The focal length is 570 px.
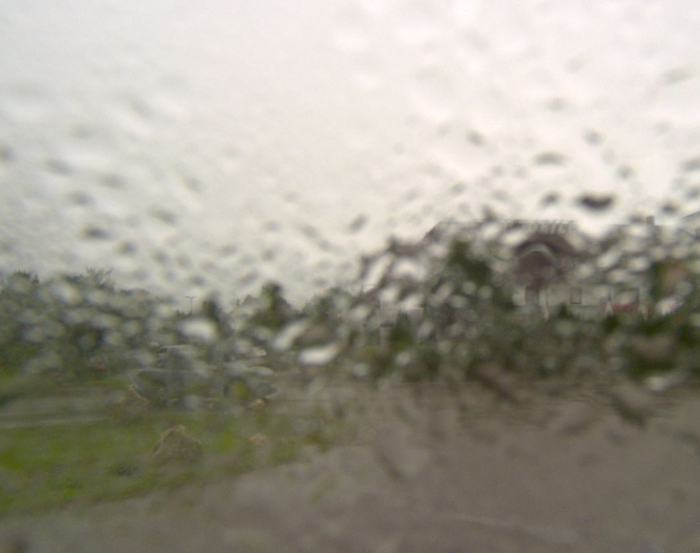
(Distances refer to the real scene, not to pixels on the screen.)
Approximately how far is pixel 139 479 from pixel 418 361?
824 inches

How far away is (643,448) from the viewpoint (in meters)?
8.07

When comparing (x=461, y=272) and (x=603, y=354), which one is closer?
(x=603, y=354)

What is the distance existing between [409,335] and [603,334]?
16180 mm

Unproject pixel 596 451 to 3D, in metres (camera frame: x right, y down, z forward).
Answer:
(3.75, 2.61, 7.91)

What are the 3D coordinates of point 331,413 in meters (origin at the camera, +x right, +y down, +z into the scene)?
(-0.37, 3.70, 15.23)

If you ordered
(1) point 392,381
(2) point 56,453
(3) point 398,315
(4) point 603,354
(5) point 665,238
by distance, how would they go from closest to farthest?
(2) point 56,453, (4) point 603,354, (1) point 392,381, (3) point 398,315, (5) point 665,238

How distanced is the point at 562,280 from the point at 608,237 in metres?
8.58

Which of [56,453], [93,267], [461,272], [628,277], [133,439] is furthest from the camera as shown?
[628,277]

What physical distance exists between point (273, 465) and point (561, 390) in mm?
19124

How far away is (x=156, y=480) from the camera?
6927 mm

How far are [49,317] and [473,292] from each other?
22.6 metres

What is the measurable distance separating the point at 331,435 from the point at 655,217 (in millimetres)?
50547

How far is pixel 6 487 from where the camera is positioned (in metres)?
7.12

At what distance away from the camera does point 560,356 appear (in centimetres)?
2405

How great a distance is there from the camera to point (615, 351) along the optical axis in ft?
76.4

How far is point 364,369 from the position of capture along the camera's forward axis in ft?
88.8

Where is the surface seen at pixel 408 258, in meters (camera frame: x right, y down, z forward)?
(5.38, -1.37, 47.65)

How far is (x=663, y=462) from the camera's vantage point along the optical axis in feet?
23.2

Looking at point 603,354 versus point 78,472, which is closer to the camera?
point 78,472

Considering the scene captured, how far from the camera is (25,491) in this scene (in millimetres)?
6891

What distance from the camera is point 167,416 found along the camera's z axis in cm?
1691

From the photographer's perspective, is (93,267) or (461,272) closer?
(461,272)
